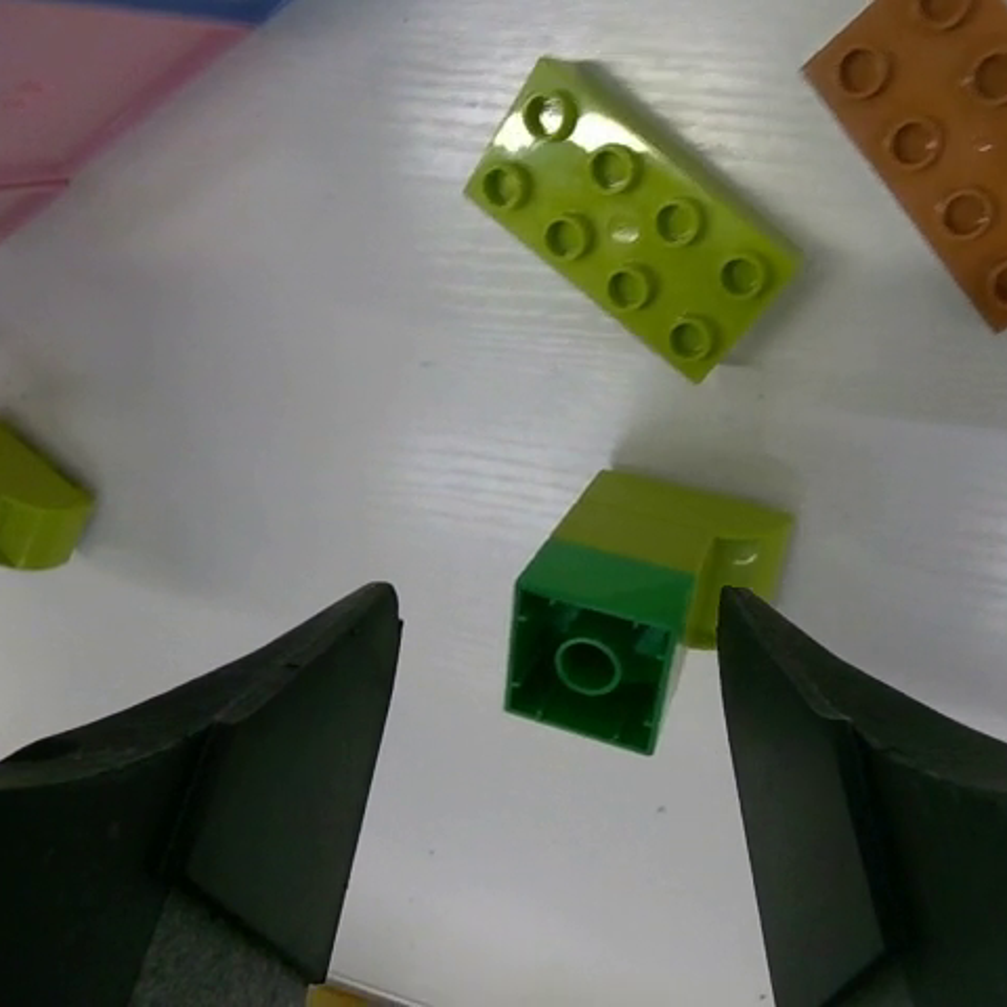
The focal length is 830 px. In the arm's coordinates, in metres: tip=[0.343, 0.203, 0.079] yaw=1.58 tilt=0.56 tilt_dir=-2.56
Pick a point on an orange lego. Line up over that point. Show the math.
Orange lego: at (943, 93)
Where the gripper would land: (579, 570)
Gap right in the image ≈ 0.055 m
Gap up in the image ≈ 0.085 m
Image right, in the arm's axes = (cos(yaw), sin(yaw)) = (cos(1.58), sin(1.58)) = (-0.009, 1.000)
Image up, in the arm's axes = (-sin(yaw), cos(yaw)) = (-1.000, -0.009)
Move = gap right × image right + gap up × image up = 0.055 × (-0.009, 1.000) + 0.085 × (-1.000, -0.009) = (-0.085, 0.054) m
Target = tip + move = (0.343, 0.203) + (-0.085, 0.054) = (0.258, 0.257) m
Distance to move = √((-0.085)² + 0.054²) = 0.101 m
Lined up before the move (within 0.02 m)? 0.101 ≥ 0.02, so no
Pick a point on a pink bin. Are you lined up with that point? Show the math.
Pink bin: at (15, 89)
Where the gripper would land: (579, 570)
Gap right in the image ≈ -0.122 m
Gap up in the image ≈ 0.087 m
Image right, in the arm's axes = (cos(yaw), sin(yaw)) = (cos(1.58), sin(1.58)) = (-0.009, 1.000)
Image up, in the arm's axes = (-sin(yaw), cos(yaw)) = (-1.000, -0.009)
Move = gap right × image right + gap up × image up = -0.122 × (-0.009, 1.000) + 0.087 × (-1.000, -0.009) = (-0.086, -0.123) m
Target = tip + move = (0.343, 0.203) + (-0.086, -0.123) = (0.257, 0.080) m
Distance to move = √((-0.086)² + (-0.123)²) = 0.150 m
Lined up (within 0.02 m)? 0.150 ≥ 0.02, so no
